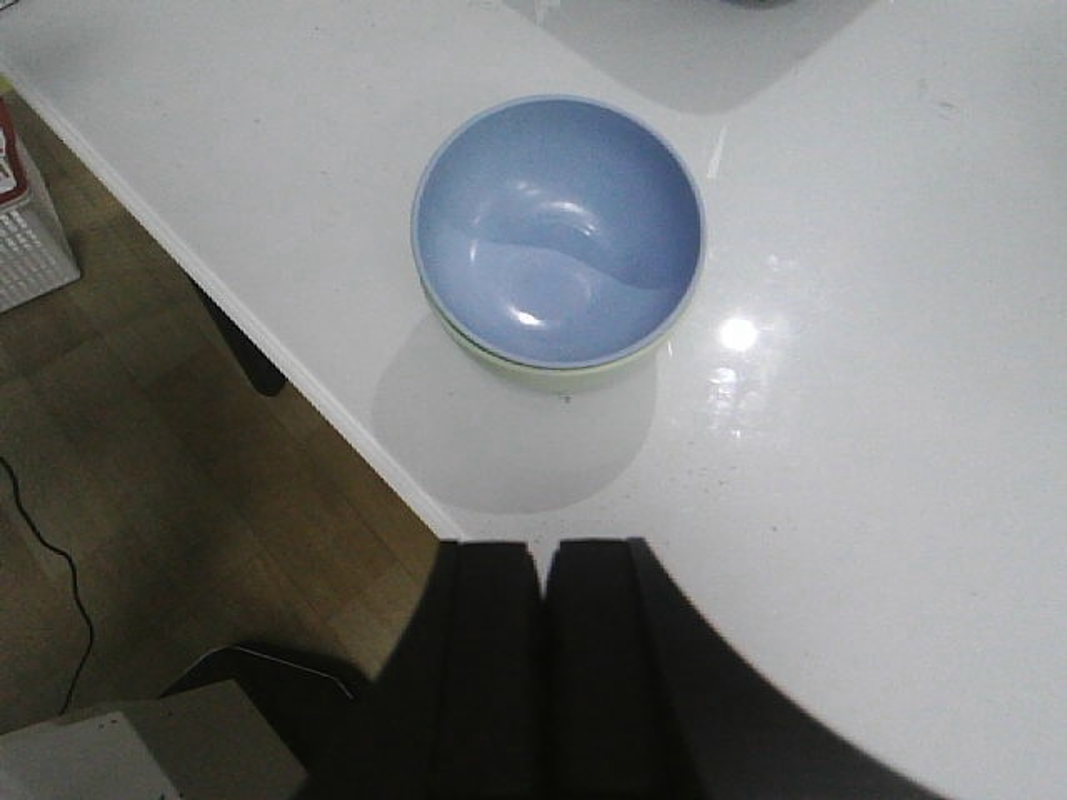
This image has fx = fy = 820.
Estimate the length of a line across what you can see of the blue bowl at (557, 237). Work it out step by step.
Actual size ≈ 13.2 cm
Opposite edges: (412, 233), (701, 233)
Size in pixels = 701 - 412 = 289 px
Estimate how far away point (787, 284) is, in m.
0.445
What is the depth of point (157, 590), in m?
1.157
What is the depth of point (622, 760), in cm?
7.6
